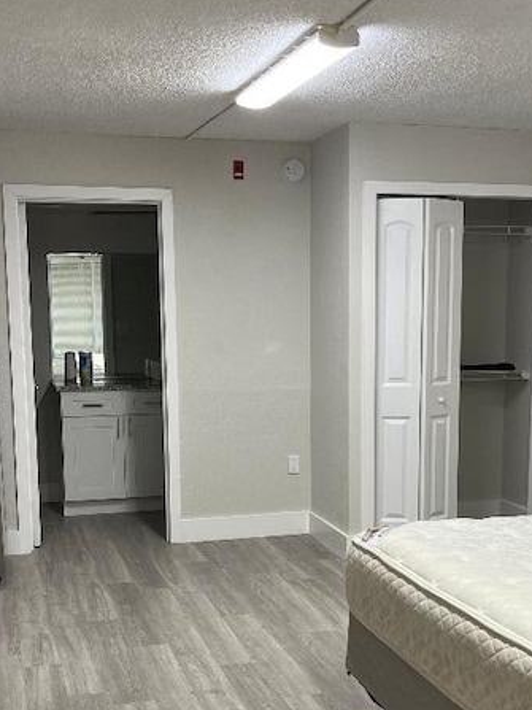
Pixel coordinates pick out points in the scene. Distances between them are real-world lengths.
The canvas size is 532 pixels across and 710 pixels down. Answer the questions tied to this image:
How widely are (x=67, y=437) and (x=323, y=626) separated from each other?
112 inches

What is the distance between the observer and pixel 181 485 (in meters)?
6.08

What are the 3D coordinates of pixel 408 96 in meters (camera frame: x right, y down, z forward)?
(0.67, -1.19, 4.81)

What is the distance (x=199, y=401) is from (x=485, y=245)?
2.13 meters

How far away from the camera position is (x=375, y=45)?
384 centimetres

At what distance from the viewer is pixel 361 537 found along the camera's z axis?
342 cm

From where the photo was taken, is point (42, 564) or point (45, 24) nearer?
point (45, 24)

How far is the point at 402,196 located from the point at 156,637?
276cm

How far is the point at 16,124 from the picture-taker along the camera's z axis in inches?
217

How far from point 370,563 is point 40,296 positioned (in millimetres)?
4617

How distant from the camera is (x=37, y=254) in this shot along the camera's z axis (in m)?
7.19

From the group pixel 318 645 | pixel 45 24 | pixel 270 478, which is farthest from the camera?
pixel 270 478

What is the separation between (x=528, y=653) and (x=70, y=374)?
5380 millimetres

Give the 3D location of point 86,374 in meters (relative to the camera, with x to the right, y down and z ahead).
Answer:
(-1.27, 0.14, 7.22)

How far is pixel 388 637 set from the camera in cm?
295

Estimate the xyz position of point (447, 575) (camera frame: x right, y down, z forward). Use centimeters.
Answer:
(51, 62, 278)

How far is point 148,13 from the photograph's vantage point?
3.40 m

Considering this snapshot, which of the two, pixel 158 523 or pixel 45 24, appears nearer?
pixel 45 24

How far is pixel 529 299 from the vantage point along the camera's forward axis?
636cm

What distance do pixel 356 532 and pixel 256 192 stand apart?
6.86 feet

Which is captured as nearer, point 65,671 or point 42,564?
point 65,671

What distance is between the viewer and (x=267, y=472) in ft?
20.4

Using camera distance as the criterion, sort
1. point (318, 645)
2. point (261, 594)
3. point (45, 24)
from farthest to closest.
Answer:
point (261, 594), point (318, 645), point (45, 24)
